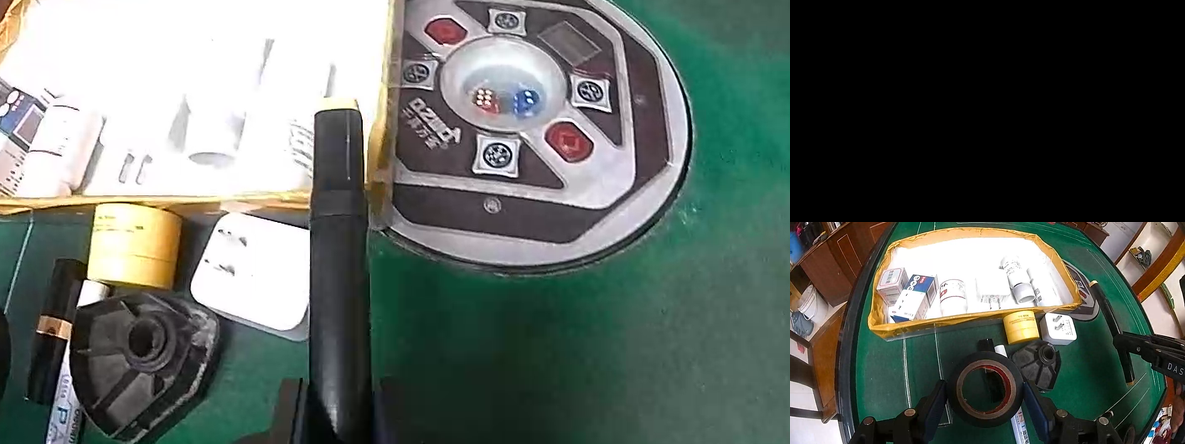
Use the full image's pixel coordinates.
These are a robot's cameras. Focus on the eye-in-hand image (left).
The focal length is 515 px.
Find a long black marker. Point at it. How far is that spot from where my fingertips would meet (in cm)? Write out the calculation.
Where the fingertips would meet: at (346, 399), depth ≈ 12.9 cm
Long black marker: at (339, 332), depth ≈ 11.8 cm
Forward = object depth - fingertip depth = 11.8 - 12.9 = -1.1 cm
Right of the fingertips ≈ -0.2 cm
Down from the fingertips ≈ -1.9 cm
Distance = sqrt(forward^2 + right^2 + down^2) = sqrt((-1.1)^2 + (-0.2)^2 + (-1.9)^2) = 2.2 cm
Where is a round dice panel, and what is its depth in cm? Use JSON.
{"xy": [529, 105], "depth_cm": 22.4}
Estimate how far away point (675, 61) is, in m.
0.218
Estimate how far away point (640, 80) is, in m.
0.217
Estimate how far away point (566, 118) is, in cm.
21.7
